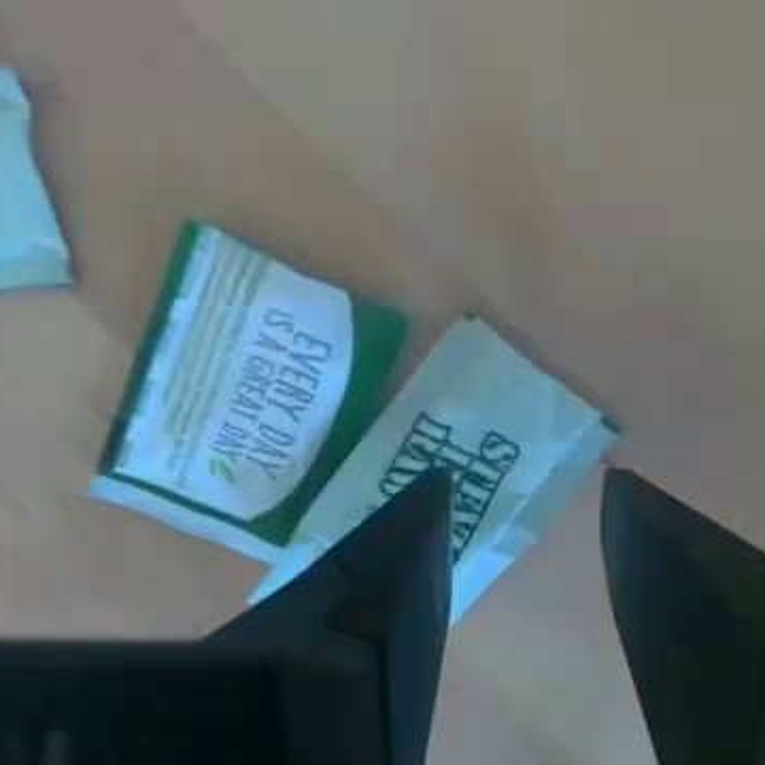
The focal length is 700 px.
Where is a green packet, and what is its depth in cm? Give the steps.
Position in the image: (273, 349)
Opposite edges: (136, 356), (357, 438)
Span in the image = √((357 - 136)² + (438 - 356)²) = 236 px
Real span ≈ 4.1 cm
Distance from the camera = focal length · real span / span in the image = 700 · 4.1 / 236 = 12.2 cm
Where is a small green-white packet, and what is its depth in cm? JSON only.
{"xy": [485, 417], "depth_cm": 12.1}
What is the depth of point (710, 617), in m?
0.067
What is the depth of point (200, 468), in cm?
12.4
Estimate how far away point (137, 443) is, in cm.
12.3
